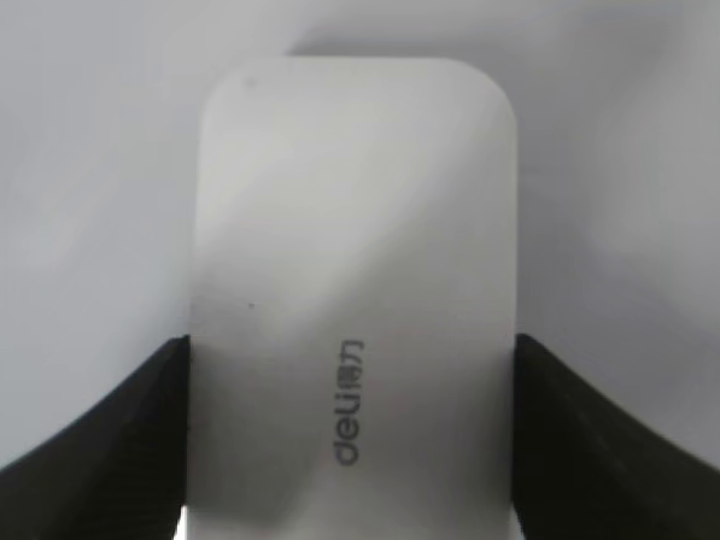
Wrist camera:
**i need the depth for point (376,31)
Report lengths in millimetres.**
144 millimeters

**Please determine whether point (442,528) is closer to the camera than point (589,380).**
yes

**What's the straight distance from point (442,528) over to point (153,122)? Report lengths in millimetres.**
113 millimeters

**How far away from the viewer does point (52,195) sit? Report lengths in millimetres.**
148 millimeters

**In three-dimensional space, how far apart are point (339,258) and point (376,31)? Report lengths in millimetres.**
68 millimeters

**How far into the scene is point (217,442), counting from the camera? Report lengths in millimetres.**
107 millimeters

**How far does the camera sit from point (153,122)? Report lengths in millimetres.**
147 millimeters

